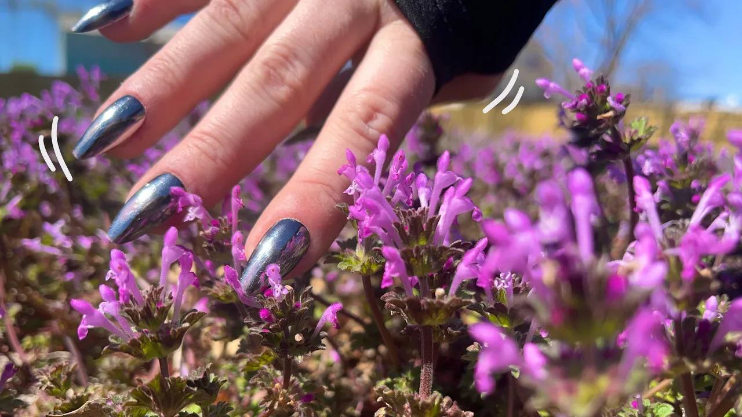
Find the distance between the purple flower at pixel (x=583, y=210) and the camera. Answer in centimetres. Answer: approx. 8.3 centimetres
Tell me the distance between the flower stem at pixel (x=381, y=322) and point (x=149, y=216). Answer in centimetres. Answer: approx. 6.6 centimetres
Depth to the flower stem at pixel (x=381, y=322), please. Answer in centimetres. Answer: approx. 14.7 centimetres
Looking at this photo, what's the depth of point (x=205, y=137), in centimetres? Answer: approx. 18.0 centimetres
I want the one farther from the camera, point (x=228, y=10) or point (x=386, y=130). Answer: point (x=228, y=10)
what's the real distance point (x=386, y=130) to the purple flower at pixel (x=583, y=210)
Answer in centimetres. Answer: approx. 10.0 centimetres
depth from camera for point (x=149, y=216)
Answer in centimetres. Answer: approx. 15.7 centimetres
